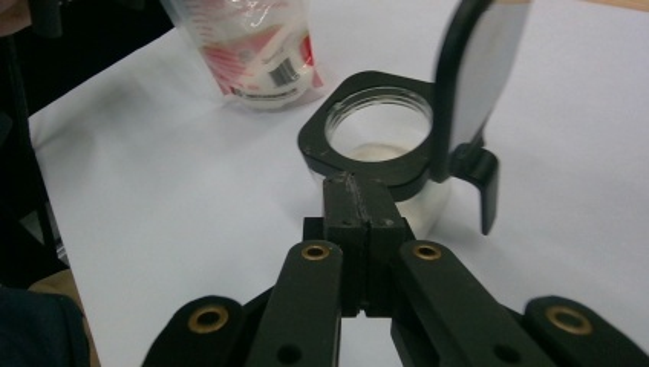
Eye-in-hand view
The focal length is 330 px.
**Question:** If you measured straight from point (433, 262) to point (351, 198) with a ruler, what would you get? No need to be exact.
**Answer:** 4 centimeters

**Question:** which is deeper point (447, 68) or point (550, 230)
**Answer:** point (550, 230)

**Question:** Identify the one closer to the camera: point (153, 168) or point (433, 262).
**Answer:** point (433, 262)

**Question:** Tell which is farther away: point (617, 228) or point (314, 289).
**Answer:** point (617, 228)

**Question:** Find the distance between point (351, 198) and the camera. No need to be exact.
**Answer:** 10 centimeters

